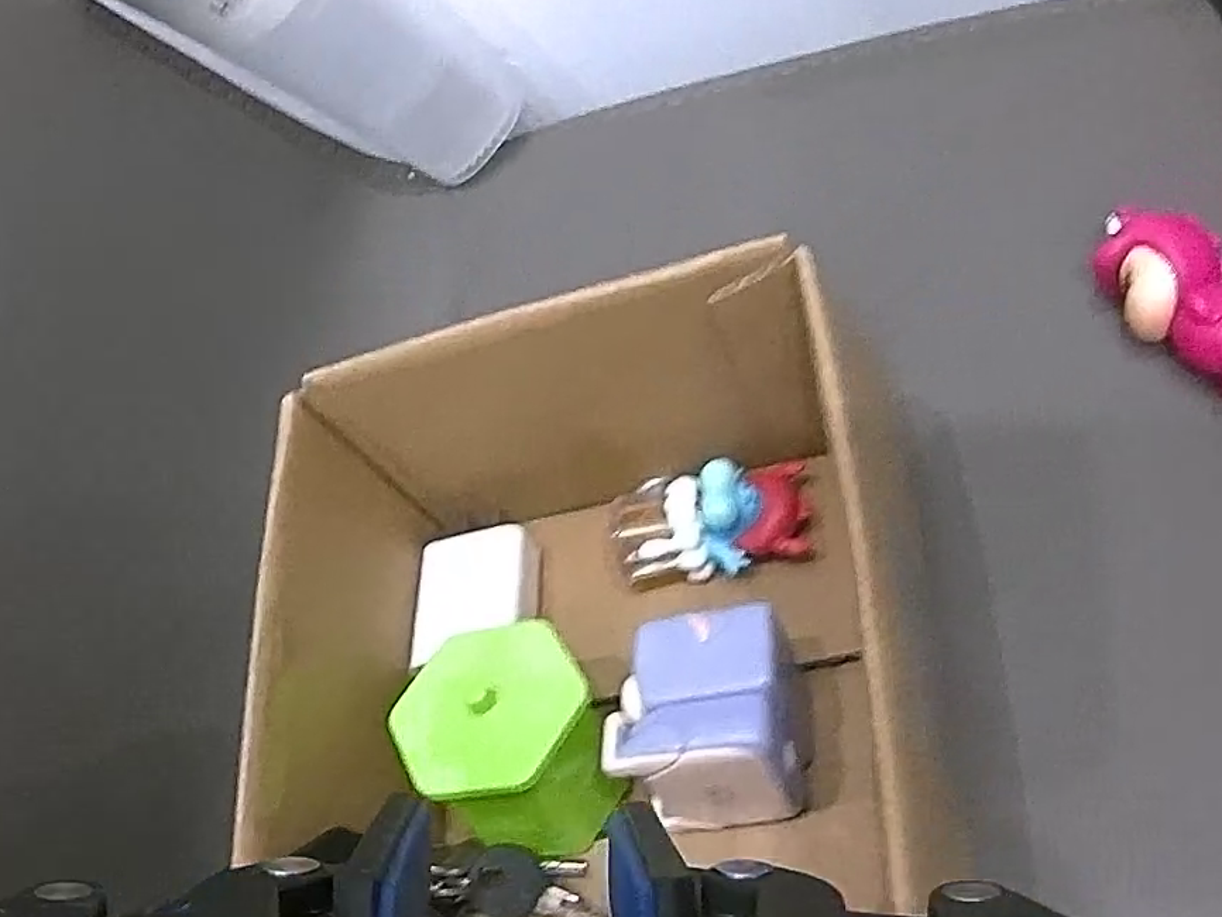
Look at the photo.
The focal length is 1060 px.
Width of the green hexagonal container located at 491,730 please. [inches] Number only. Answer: 2.1
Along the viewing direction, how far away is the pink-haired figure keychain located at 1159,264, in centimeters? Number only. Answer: 26.3
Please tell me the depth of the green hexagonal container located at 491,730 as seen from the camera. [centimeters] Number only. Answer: 28.3
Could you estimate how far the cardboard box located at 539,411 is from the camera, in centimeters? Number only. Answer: 31.0
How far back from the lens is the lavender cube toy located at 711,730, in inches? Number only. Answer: 10.3
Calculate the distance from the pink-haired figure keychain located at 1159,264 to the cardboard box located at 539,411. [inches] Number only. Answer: 7.7
